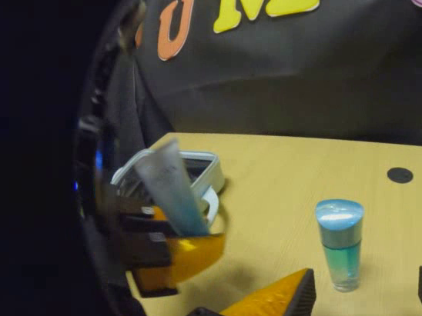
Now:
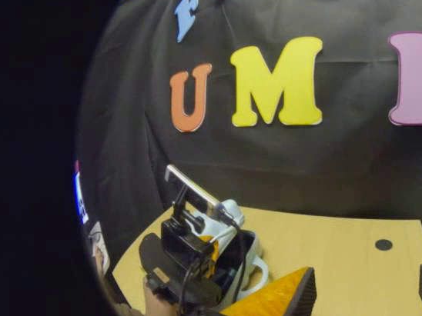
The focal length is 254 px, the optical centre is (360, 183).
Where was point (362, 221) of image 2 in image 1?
[370, 144]
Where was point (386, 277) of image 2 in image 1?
[402, 217]
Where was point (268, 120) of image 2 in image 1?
[253, 15]
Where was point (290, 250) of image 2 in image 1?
[269, 180]
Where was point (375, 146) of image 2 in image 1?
[389, 38]
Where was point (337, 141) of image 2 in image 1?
[338, 29]
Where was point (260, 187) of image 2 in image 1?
[239, 105]
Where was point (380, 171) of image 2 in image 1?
[397, 75]
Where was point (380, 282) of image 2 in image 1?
[394, 223]
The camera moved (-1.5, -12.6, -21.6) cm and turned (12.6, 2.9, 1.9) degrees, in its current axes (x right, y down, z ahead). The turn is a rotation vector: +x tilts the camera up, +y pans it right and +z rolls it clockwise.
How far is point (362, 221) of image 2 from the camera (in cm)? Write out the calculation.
Same point in image 1: (370, 144)
Lens distortion: too large to triangulate
Depth by eye ≈ 90.0 cm
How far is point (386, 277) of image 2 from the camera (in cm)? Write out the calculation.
Same point in image 1: (402, 217)
Lens distortion: too large to triangulate
Depth by eye ≈ 63.3 cm
